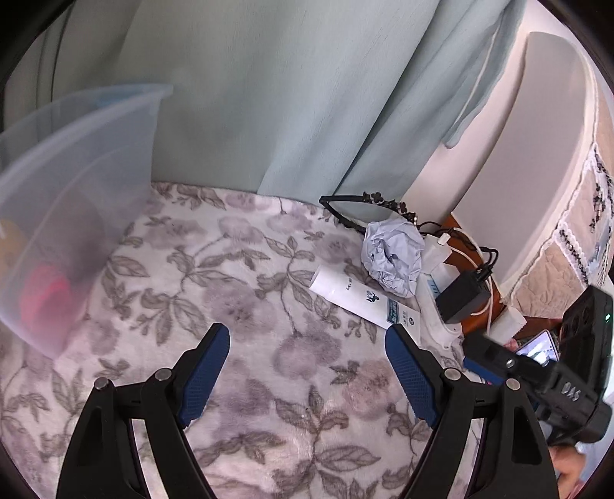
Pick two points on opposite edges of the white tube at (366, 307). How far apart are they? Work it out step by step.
Physical size ≈ 3.6 cm
Endpoints: (361, 318), (376, 290)
Apparent size = √((376 - 361)² + (318 - 290)²) = 32 px
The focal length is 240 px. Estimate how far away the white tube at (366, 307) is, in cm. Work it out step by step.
Distance from the camera = focal length · physical size / apparent size = 240 · 3.6 / 32 = 27.0 cm
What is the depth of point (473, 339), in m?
0.124
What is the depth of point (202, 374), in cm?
7.6
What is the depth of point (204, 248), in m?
0.256
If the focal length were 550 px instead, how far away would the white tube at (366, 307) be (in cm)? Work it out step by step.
Distance from the camera = focal length · physical size / apparent size = 550 · 3.6 / 32 = 61.9 cm
